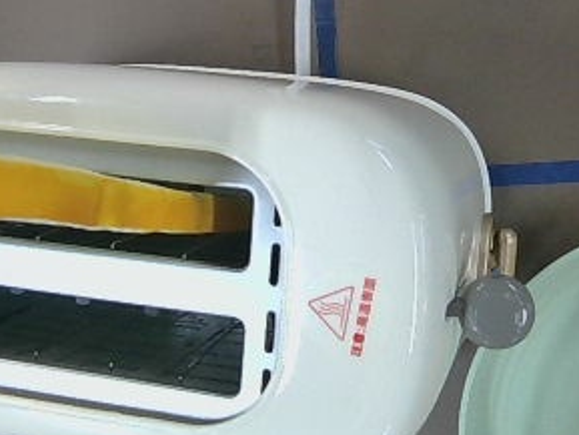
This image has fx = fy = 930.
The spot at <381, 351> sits 11.1 in from the camera.
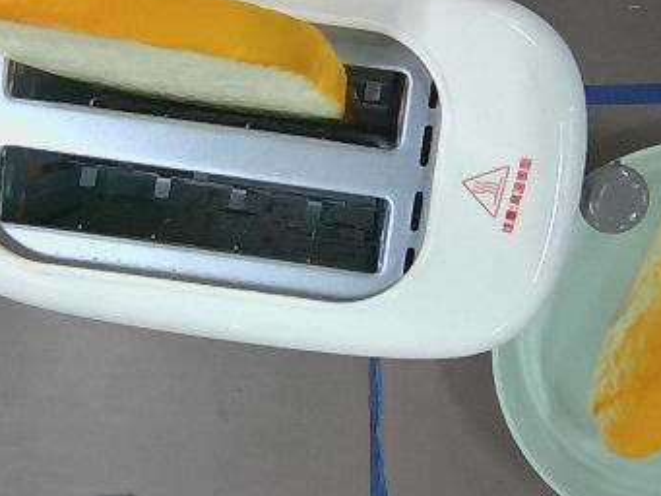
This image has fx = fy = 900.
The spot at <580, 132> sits 11.3 in from the camera.
